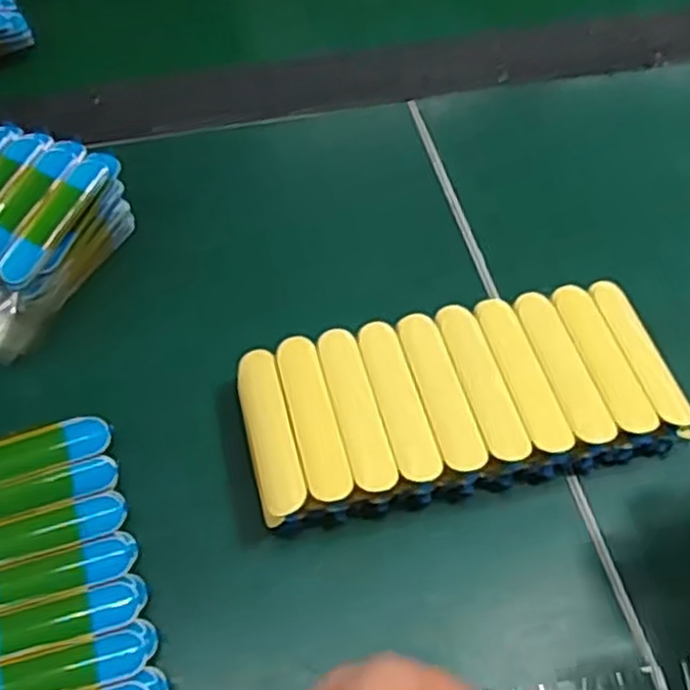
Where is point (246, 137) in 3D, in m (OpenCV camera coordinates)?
(-0.048, -0.101, 0.379)

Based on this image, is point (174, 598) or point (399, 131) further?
point (399, 131)

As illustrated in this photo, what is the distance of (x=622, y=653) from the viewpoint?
10.18 inches

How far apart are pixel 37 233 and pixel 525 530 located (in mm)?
217

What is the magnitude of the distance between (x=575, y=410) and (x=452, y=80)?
8.35 inches

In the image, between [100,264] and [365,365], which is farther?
[100,264]

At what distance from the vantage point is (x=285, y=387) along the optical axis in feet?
0.907

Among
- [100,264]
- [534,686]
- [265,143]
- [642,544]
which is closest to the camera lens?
[534,686]

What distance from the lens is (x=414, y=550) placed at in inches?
10.85

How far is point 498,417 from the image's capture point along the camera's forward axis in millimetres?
271

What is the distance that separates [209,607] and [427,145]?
0.791 feet

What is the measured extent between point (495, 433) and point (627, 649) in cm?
8.1

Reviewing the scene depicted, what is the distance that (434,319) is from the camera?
29.4 centimetres

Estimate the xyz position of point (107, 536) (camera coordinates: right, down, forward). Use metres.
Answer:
(-0.082, 0.066, 0.265)

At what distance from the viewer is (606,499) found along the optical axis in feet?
0.945

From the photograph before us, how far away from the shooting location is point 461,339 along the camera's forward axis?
11.39 inches

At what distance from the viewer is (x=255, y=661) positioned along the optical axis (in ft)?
0.841

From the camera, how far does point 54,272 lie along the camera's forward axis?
30.0 centimetres

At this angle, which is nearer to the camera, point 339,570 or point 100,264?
point 339,570

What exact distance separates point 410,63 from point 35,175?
202 millimetres

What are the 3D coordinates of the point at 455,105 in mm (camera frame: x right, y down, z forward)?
(56, -122, 400)

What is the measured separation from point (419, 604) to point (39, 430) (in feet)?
0.495

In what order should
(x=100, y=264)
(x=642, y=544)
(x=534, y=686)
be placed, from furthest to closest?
(x=100, y=264), (x=642, y=544), (x=534, y=686)
